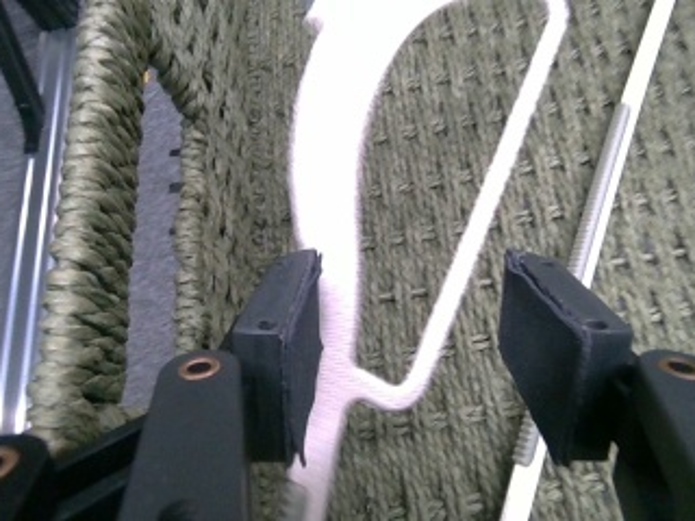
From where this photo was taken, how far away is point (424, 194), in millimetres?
199
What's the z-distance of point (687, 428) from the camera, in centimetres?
5.3
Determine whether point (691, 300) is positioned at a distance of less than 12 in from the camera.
Yep
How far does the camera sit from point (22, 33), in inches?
45.9
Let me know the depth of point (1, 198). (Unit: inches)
41.2
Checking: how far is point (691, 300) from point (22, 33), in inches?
57.7
